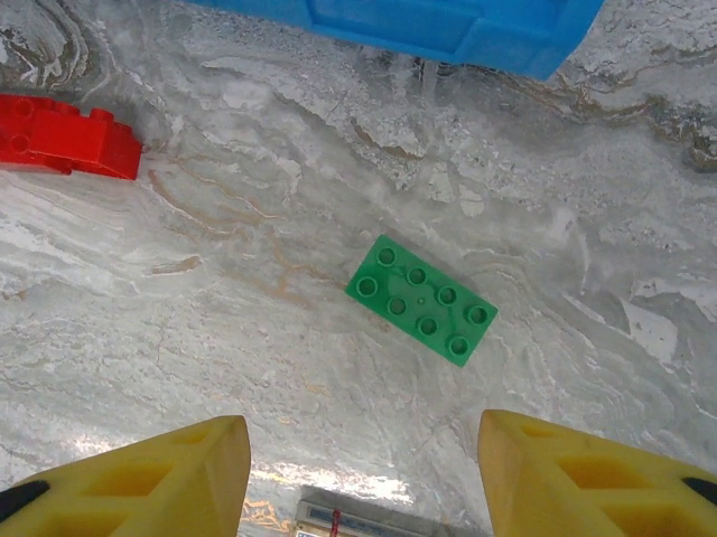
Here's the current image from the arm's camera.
Query: How wide does the hand have to open to take the green lego at (439, 312)? No need to be exact. Say it as you would aloud.
Result: Three centimetres.
Query: Tell me how far it is between the green lego at (439, 312) and the blue bin at (527, 38). No need to be exact. Say it as you would aloud.
Result: Twelve centimetres.
Query: Report the depth value at the green lego at (439, 312). No need to be exact. Say it as you would aloud.
Result: Twenty centimetres.
Query: What's the biggest dimension of the green lego at (439, 312)? No need to be exact. Say it as you would aloud.
Result: Six centimetres.
